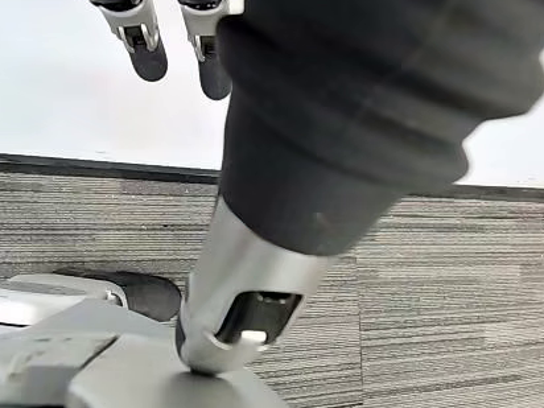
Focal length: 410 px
How far from the camera would you say the spot at (345, 90) is, in mm?

roughly 55 millimetres

Report the depth value at the spot at (285, 398). I need it in mm.

roughly 647 millimetres

camera to the spot at (310, 130) distance pls
I need it in mm.

roughly 59 millimetres

